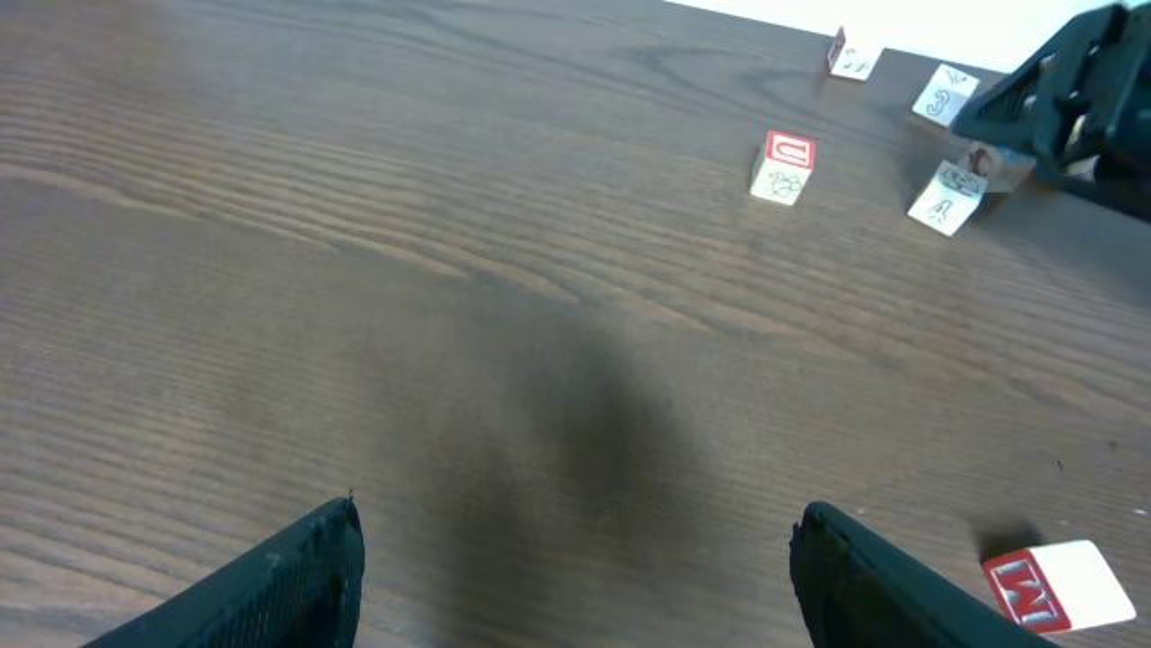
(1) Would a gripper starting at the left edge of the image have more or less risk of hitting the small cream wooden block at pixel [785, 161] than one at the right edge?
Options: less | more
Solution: less
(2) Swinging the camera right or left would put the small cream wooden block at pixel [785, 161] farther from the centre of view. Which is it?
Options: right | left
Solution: left
